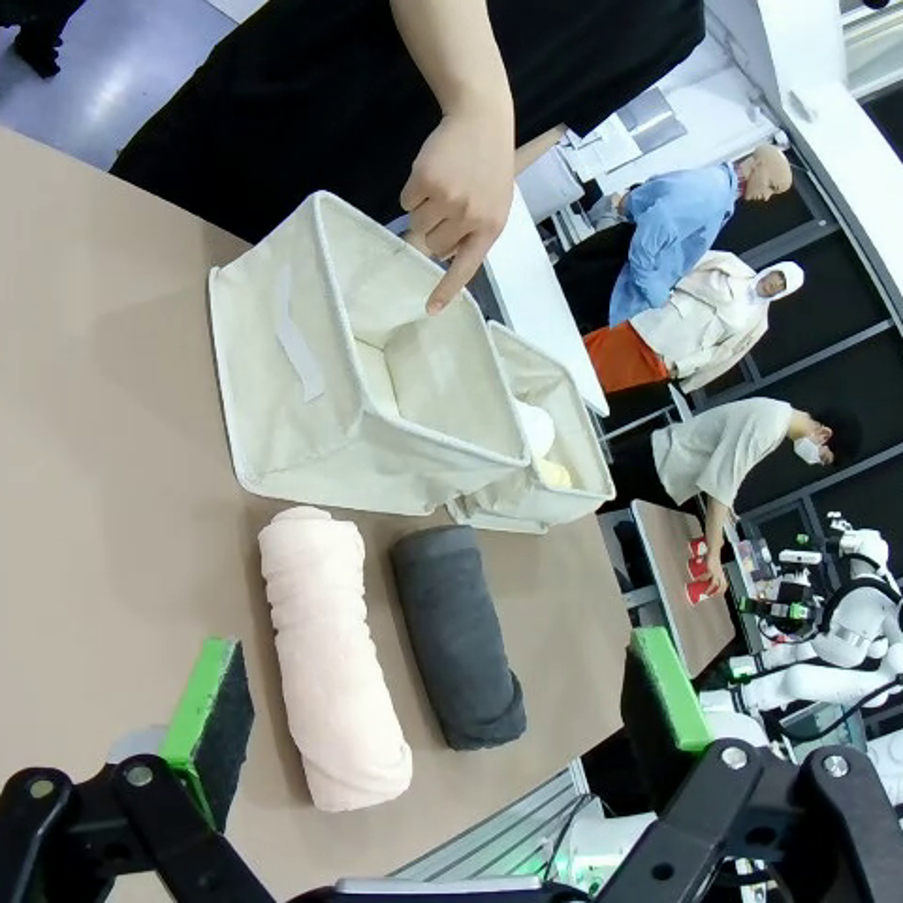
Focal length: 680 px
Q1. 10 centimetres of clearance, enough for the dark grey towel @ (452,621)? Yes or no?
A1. Yes

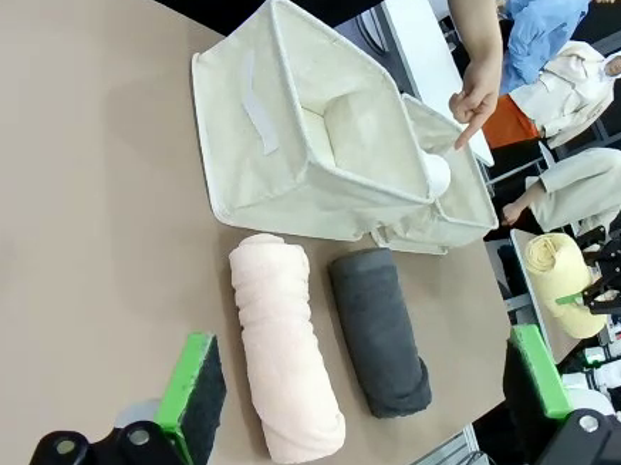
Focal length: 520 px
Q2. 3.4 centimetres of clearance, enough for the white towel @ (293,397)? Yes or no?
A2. No

